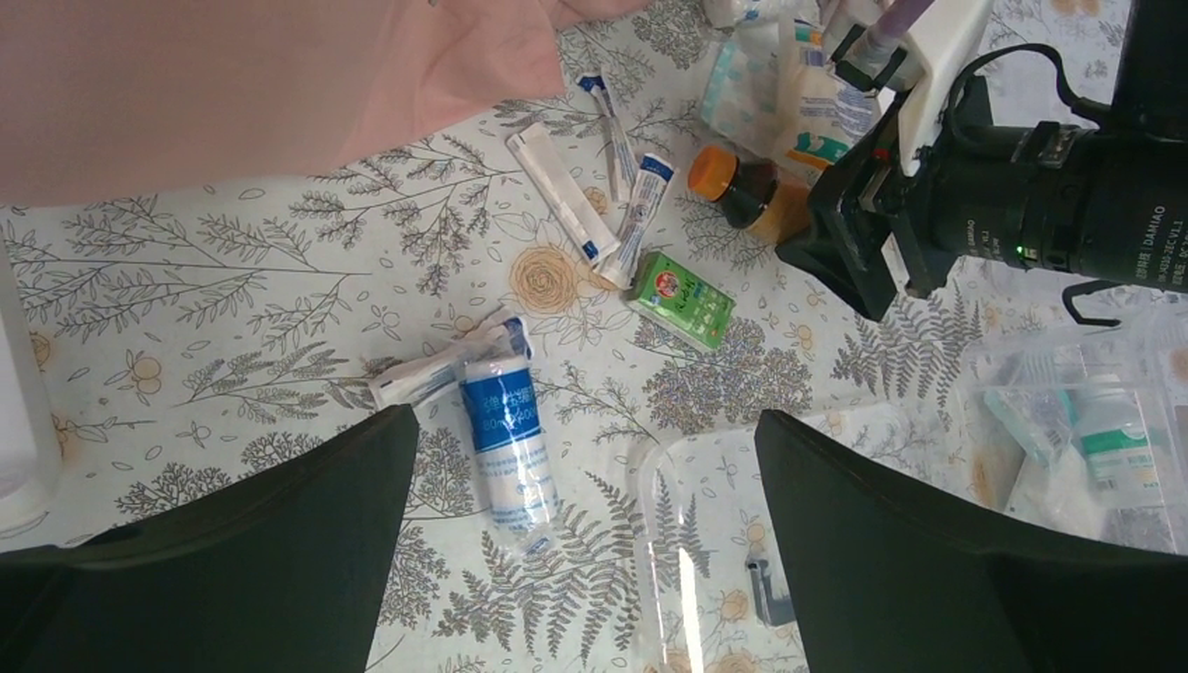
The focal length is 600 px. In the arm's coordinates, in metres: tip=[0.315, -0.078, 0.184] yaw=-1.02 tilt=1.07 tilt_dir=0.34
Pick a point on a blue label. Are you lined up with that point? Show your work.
Blue label: pixel (500, 396)
Spot straight below the gripper: (478, 428)
Error right in the image ≈ 0.009 m
Error up in the image ≈ 0.014 m
Image right, in the arm's axes = (cos(yaw), sin(yaw)) = (cos(-1.02), sin(-1.02)) = (0.523, -0.852)
Image up, in the arm's axes = (-sin(yaw), cos(yaw)) = (0.852, 0.523)
Move = error right × image right + error up × image up = 0.009 × (0.523, -0.852) + 0.014 × (0.852, 0.523) = (0.017, 0.000) m
Target = tip + move = (0.315, -0.078) + (0.017, 0.000) = (0.332, -0.078) m
Length of the move = √(0.017² + 0.000²) = 0.017 m
Lined up (within 0.02 m)? 0.017 < 0.02, so yes
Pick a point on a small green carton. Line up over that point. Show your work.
Small green carton: pixel (670, 297)
Spot straight below the gripper: (478, 428)
Error right in the image ≈ 0.107 m
Error up in the image ≈ 0.074 m
Image right, in the arm's axes = (cos(yaw), sin(yaw)) = (cos(-1.02), sin(-1.02)) = (0.523, -0.852)
Image up, in the arm's axes = (-sin(yaw), cos(yaw)) = (0.852, 0.523)
Move = error right × image right + error up × image up = 0.107 × (0.523, -0.852) + 0.074 × (0.852, 0.523) = (0.119, -0.052) m
Target = tip + move = (0.315, -0.078) + (0.119, -0.052) = (0.434, -0.130) m
Length of the move = √(0.119² + (-0.052)²) = 0.130 m
Already lined up (within 0.02 m)? 0.130 ≥ 0.02, so no
